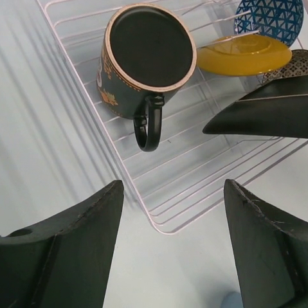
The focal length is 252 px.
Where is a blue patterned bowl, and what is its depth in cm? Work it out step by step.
Position in the image: (270, 19)
Opposite edges: (234, 23), (302, 23)
Apparent span = 302 - 234 = 68 px
Physical span ≈ 11.1 cm
Distance = focal length * physical span / apparent span = 252 * 11.1 / 68 = 41.1 cm
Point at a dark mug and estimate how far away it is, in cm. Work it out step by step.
Position in the image: (145, 61)
Opposite edges: (101, 54), (177, 91)
Apparent span = sqrt((177 - 101)^2 + (91 - 54)^2) = 85 px
Physical span ≈ 8.6 cm
Distance = focal length * physical span / apparent span = 252 * 8.6 / 85 = 25.5 cm
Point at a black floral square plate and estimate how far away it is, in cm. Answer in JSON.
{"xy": [296, 106], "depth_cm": 27.4}
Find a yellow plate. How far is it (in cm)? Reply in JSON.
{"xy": [244, 54], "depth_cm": 34.3}
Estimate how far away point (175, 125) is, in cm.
39.7
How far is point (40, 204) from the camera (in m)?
0.314
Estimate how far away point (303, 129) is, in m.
0.268
